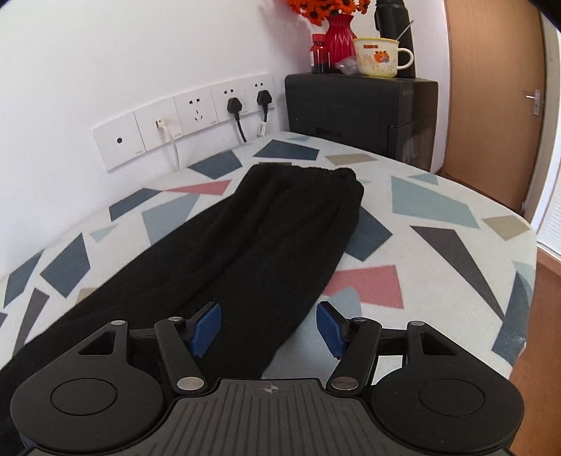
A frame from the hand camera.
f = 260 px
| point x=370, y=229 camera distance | 11.2 inches |
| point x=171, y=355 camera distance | 2.7 inches |
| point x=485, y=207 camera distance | 11.3 inches |
